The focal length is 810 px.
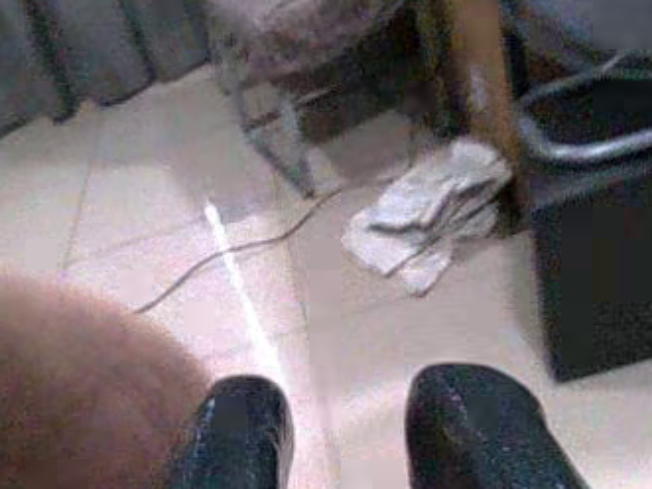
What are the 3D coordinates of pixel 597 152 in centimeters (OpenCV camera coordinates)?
(31.5, -10.4, 96.5)

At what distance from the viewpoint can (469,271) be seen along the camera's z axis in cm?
135.8

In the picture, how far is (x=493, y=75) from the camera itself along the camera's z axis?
134.6cm

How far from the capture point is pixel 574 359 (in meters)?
1.082

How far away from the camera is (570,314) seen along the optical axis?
1.041 meters

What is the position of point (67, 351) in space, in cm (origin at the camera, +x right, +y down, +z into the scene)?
(-17.5, 7.3, 53.1)

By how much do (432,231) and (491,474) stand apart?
53.08 inches

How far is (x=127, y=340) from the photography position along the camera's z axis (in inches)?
21.63

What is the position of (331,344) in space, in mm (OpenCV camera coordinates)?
(9, 164, 1301)

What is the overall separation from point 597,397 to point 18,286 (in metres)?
0.786

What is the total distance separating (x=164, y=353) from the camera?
56.1 cm

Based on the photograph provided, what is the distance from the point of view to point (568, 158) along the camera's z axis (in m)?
0.980

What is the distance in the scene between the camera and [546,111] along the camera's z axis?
1.085 m

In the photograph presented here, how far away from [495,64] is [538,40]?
1.061ft

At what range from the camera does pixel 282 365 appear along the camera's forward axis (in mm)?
1291

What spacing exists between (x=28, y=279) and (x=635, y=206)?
70.0cm
